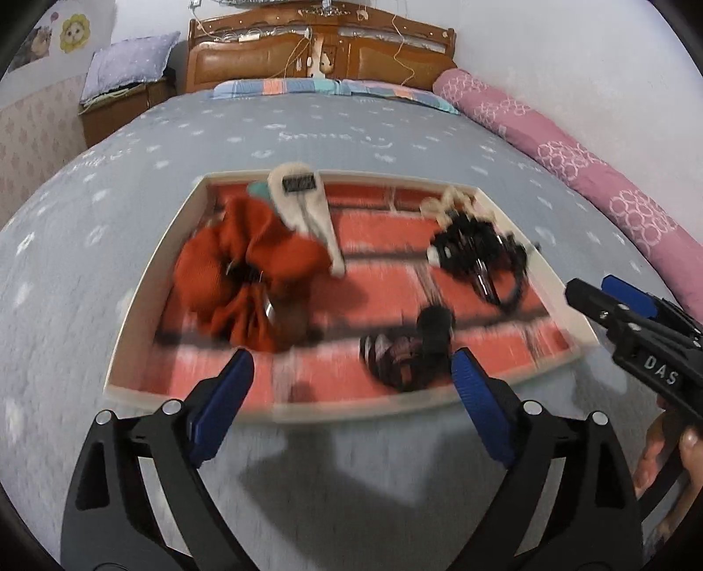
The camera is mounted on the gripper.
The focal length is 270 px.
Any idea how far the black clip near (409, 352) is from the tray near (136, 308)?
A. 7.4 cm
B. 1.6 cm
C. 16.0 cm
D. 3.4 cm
C.
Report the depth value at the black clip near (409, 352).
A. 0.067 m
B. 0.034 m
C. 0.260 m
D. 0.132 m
D.
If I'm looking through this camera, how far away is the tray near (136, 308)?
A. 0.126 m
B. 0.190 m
A.
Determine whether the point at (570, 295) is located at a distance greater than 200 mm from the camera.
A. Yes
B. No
B.
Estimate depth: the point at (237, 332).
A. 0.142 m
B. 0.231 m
A.
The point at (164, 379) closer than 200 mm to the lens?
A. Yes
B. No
A.
